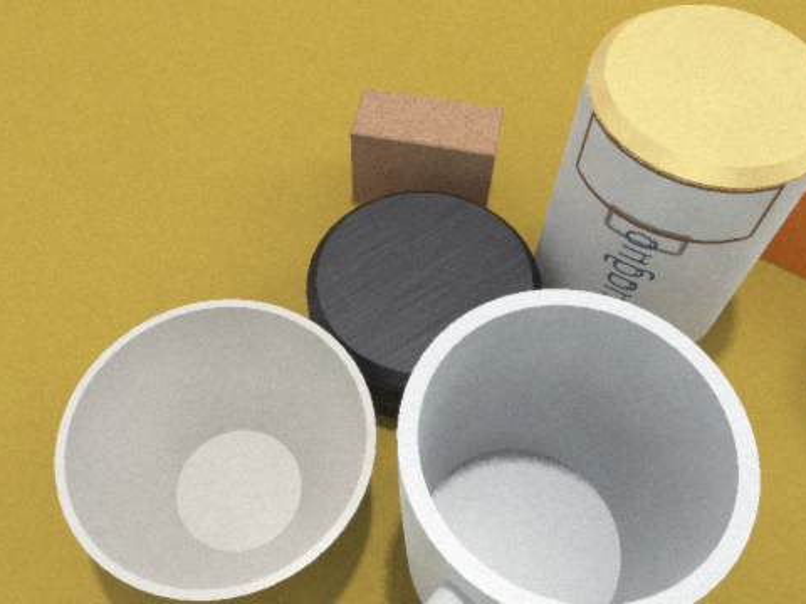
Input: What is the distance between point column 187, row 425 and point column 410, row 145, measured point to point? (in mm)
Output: 134
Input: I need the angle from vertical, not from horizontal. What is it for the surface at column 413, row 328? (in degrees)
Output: 90
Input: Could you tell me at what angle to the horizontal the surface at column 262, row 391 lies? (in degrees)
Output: 61
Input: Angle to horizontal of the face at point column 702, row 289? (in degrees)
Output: 90
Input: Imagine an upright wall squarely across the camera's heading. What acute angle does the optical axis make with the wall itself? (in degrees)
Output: 31
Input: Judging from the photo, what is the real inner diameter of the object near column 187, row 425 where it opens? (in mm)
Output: 90
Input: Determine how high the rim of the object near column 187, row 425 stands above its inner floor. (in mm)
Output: 49
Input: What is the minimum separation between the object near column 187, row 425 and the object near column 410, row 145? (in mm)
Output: 86
